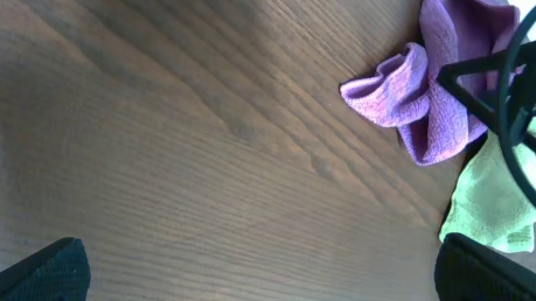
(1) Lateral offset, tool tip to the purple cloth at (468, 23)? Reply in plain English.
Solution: The TCP must translate sideways to align with the purple cloth, by 23.5 cm to the right.
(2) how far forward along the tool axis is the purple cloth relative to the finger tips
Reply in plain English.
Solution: The approach depth from the fingertips to the purple cloth is about 35.1 cm.
